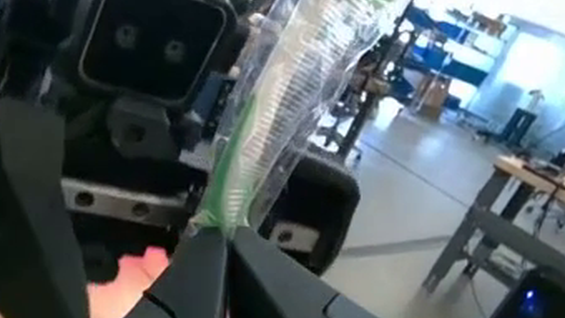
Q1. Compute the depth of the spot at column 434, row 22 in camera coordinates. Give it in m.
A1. 5.70

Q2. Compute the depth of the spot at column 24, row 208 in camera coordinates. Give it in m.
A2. 0.13

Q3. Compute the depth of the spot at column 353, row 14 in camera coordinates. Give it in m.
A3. 0.12

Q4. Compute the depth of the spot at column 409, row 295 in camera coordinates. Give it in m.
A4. 3.04

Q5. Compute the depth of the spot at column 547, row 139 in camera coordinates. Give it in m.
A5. 5.35

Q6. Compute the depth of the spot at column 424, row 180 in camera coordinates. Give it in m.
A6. 5.29

